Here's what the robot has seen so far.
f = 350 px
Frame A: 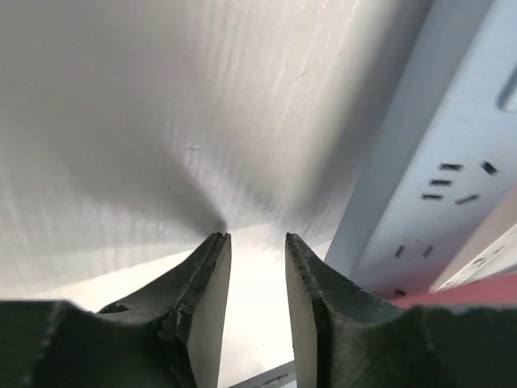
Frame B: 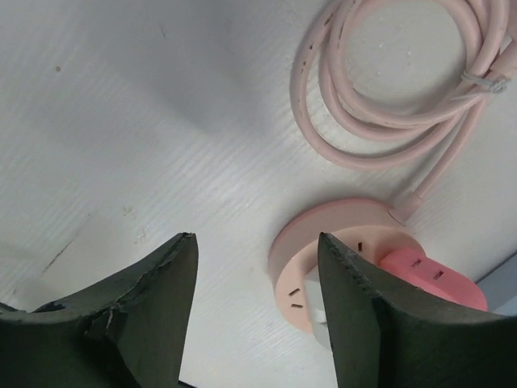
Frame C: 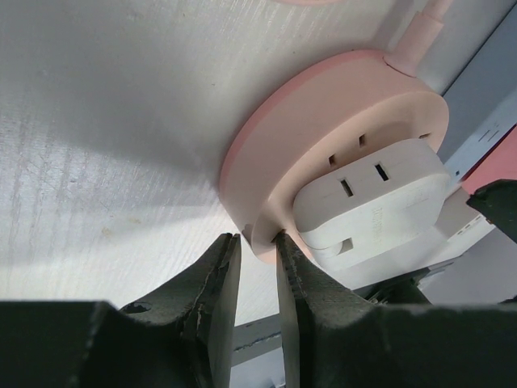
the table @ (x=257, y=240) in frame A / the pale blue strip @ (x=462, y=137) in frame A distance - 10cm
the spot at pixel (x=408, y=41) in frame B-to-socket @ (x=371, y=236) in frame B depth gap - 3cm
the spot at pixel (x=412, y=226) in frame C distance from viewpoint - 15cm
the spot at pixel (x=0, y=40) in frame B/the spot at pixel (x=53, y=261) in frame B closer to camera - the spot at pixel (x=0, y=40) in frame B
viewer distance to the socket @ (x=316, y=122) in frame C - 12cm
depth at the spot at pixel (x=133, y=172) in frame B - 21cm
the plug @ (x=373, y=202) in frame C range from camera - 13cm
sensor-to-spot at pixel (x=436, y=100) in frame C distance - 13cm
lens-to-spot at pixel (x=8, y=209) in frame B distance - 21cm
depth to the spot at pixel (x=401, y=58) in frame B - 19cm
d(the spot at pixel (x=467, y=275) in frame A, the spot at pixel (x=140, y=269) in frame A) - 25cm
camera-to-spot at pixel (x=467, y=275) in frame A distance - 27cm
